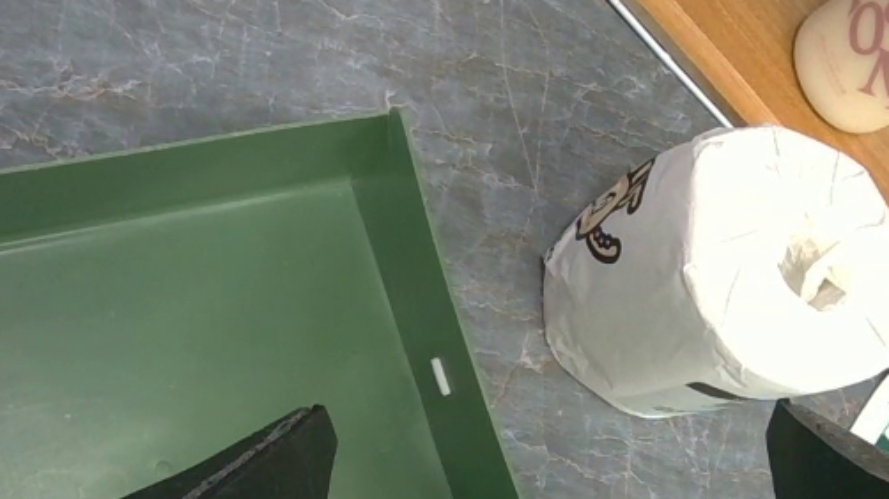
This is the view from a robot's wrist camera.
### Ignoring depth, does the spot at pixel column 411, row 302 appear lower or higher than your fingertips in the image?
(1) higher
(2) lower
1

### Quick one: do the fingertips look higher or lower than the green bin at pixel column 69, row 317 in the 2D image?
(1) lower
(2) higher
1

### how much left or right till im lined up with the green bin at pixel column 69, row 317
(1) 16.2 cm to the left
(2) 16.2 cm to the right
1

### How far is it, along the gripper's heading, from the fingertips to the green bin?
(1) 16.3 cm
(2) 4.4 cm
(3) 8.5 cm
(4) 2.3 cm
3

